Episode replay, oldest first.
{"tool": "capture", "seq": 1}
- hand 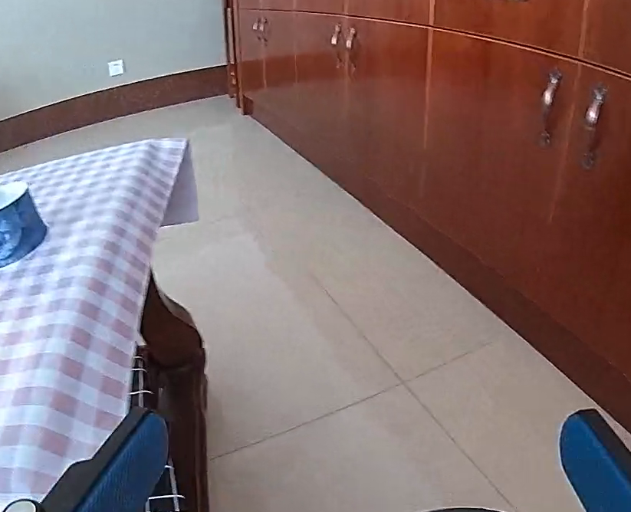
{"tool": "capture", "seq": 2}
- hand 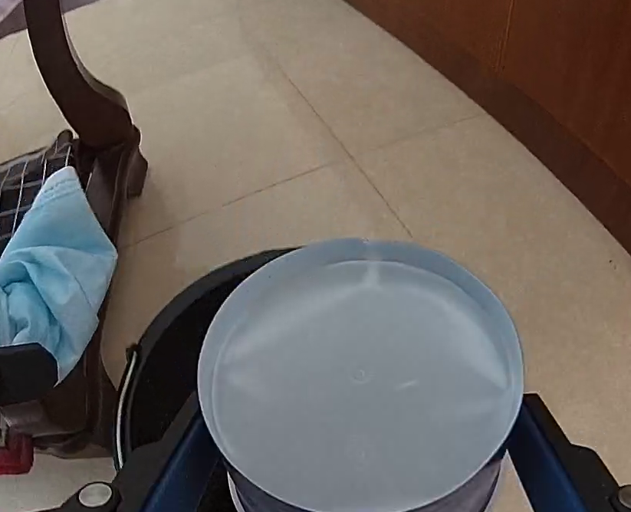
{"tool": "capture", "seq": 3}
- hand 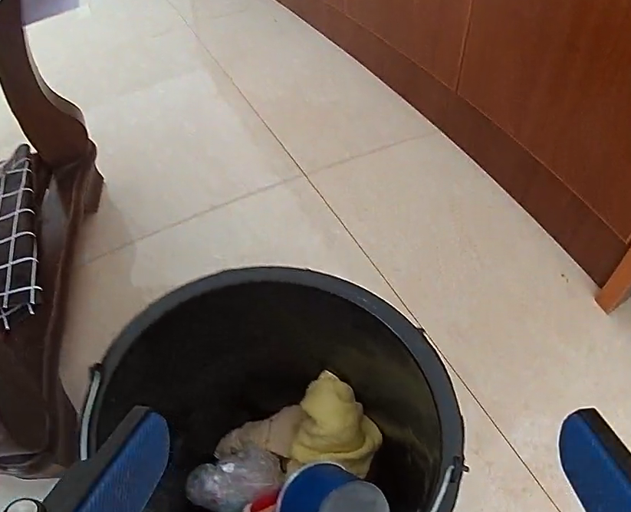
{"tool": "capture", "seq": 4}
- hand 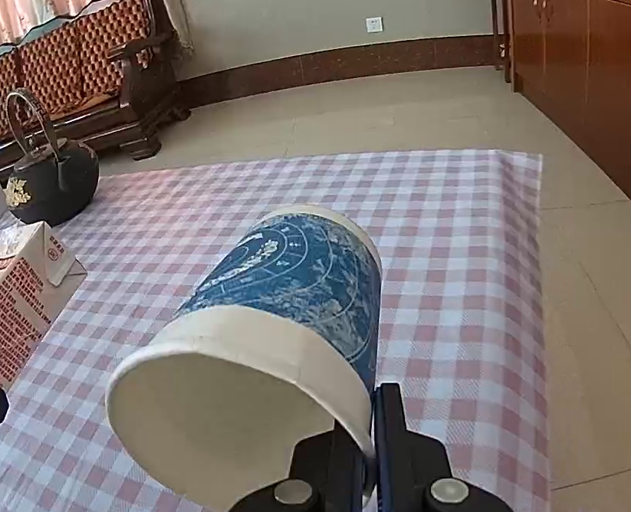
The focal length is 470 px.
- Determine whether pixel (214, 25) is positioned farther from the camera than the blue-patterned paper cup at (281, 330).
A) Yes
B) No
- A
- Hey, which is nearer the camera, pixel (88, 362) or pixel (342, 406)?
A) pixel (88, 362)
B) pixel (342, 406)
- B
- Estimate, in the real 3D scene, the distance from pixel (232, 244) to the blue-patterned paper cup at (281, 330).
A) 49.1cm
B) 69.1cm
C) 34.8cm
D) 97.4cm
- C
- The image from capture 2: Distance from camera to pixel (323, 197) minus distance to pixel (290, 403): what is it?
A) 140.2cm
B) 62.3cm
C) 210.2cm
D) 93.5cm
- B
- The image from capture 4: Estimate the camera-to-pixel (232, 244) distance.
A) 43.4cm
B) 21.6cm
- A
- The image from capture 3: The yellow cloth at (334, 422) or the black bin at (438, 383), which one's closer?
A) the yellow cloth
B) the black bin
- B
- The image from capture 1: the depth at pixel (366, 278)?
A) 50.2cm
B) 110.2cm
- B
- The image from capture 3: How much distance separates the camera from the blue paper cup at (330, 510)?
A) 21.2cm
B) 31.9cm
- B
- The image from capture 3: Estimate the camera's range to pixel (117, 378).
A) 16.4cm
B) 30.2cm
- B
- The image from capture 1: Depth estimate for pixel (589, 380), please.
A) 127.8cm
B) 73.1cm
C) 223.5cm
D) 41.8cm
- B
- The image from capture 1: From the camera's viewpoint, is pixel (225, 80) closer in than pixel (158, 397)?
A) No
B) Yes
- A
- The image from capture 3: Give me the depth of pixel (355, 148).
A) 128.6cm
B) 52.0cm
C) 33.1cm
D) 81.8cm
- D
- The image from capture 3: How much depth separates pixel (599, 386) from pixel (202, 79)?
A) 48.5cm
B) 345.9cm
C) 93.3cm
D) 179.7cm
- A
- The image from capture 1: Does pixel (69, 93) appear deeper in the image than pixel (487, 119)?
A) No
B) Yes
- B
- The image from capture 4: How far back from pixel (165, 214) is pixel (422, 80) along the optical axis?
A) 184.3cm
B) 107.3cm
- A
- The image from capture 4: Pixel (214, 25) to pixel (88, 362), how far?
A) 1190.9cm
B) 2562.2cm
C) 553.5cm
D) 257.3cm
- D
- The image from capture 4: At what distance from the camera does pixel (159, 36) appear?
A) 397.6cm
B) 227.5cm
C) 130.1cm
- B
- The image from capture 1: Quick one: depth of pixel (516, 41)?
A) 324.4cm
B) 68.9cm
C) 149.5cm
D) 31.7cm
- B
